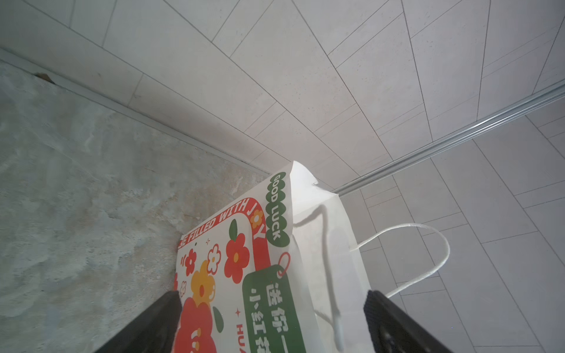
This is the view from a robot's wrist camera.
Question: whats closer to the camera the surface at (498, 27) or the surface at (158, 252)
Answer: The surface at (158, 252).

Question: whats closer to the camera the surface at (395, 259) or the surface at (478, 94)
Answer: The surface at (478, 94).

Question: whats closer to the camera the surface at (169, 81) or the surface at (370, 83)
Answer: The surface at (169, 81).

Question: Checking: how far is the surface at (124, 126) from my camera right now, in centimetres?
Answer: Around 37.0cm.

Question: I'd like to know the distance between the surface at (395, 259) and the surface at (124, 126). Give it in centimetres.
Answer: Around 88.4cm.

